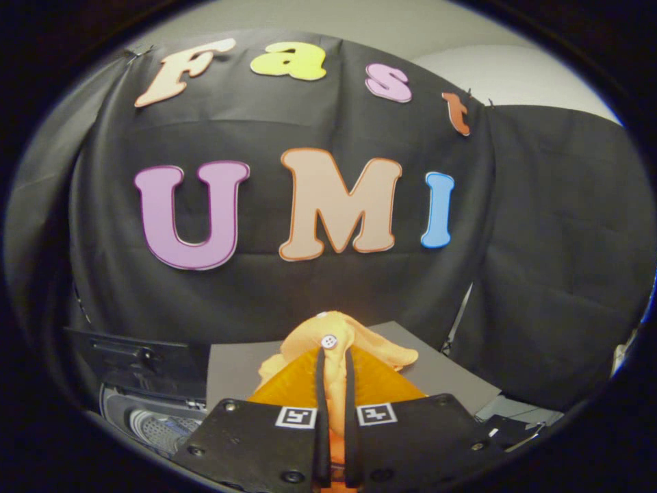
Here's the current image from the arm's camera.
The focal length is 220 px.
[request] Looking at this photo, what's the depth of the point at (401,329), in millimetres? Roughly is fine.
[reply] approx. 398 mm
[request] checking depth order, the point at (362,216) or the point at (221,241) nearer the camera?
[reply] the point at (221,241)
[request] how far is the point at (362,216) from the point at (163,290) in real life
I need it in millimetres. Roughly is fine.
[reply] approx. 580 mm
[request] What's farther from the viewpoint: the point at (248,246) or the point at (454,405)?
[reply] the point at (248,246)
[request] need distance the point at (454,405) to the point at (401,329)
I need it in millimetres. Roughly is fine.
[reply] approx. 376 mm
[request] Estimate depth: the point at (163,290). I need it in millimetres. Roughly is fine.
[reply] approx. 471 mm
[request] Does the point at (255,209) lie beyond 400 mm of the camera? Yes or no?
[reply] yes
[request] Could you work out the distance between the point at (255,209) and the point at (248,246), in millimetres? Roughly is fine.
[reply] approx. 100 mm
